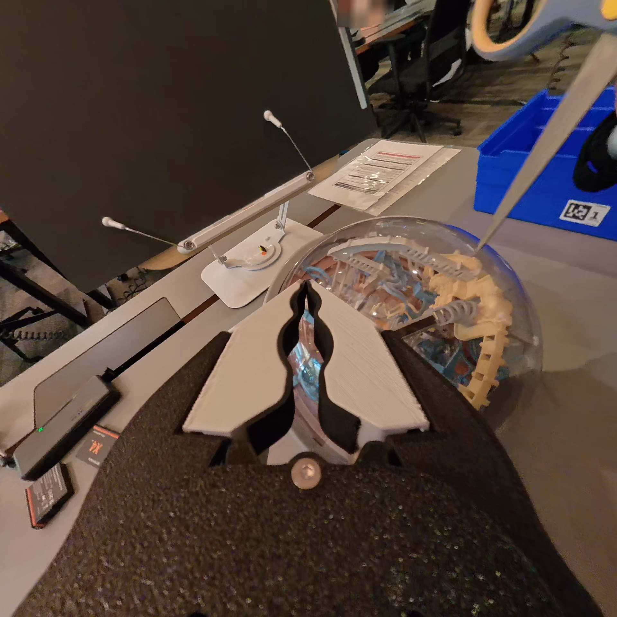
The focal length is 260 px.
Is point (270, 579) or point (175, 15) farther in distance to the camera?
point (175, 15)

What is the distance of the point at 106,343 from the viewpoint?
0.468 metres

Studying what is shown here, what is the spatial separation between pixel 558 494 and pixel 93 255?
510 mm

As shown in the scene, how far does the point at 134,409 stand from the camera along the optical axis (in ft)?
1.186

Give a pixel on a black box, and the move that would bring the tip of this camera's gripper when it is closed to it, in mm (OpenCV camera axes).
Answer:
(67, 430), offset (-318, 176, 188)

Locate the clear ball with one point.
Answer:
(434, 300)

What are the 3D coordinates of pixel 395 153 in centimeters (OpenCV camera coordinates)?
(21.5, -38.1, 63.7)

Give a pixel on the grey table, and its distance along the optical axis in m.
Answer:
[567, 434], 0.228 m

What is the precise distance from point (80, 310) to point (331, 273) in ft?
7.747

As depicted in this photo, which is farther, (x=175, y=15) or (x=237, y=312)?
(x=237, y=312)

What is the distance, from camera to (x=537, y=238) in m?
0.371

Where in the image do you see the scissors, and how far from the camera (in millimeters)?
[550,133], 114 millimeters

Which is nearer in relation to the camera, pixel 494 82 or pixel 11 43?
pixel 11 43

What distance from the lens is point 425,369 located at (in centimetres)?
8.1

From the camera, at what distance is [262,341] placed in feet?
0.300

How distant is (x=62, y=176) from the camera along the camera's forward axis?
10.93 inches

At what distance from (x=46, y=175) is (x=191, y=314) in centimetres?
25.1

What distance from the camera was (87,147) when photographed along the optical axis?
278 millimetres

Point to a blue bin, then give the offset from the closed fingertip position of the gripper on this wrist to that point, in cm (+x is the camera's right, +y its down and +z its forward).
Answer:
[499, 177], offset (27.5, -17.5, 22.0)

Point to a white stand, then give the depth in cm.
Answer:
[247,267], 48.6 cm

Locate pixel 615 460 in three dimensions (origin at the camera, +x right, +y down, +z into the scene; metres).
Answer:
(0.250, 0.124, 0.211)

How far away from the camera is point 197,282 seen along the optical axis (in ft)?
1.685

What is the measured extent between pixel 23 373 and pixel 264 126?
59.5 cm
